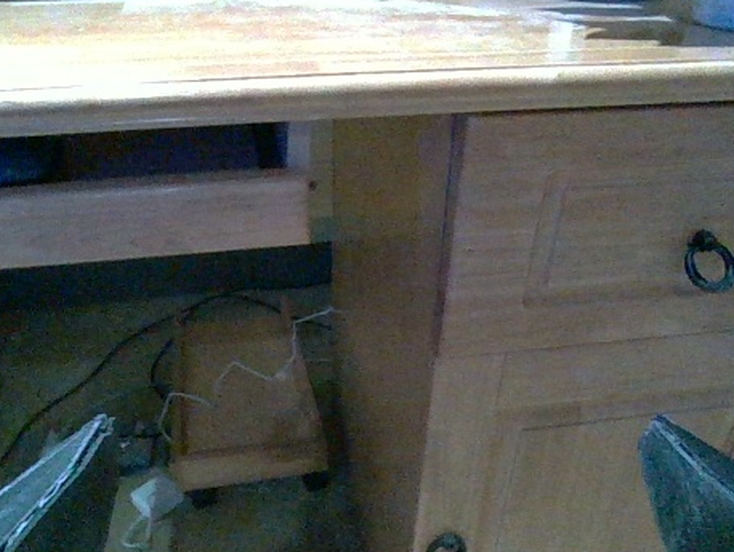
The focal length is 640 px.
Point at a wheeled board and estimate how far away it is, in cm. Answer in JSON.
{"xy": [244, 401], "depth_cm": 110.7}
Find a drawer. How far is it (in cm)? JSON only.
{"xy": [643, 202], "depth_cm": 45.1}
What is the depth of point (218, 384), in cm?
114.7
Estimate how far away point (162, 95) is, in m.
0.34
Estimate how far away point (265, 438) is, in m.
1.03
